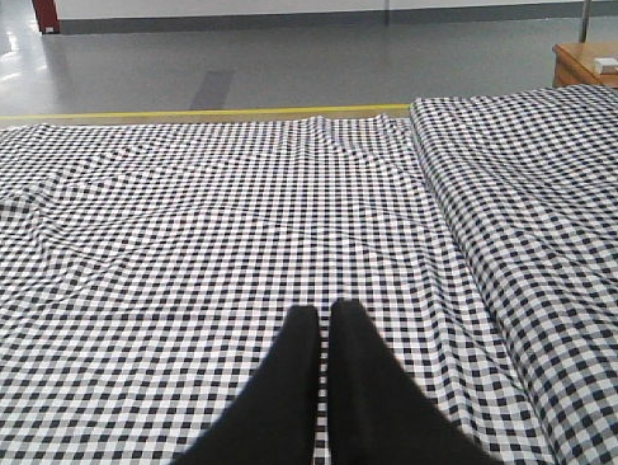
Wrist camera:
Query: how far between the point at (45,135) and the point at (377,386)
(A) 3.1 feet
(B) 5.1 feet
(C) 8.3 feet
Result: B
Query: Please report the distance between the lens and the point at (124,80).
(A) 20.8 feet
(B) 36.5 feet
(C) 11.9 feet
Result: C
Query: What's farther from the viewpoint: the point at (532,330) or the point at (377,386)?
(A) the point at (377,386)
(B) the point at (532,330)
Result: B
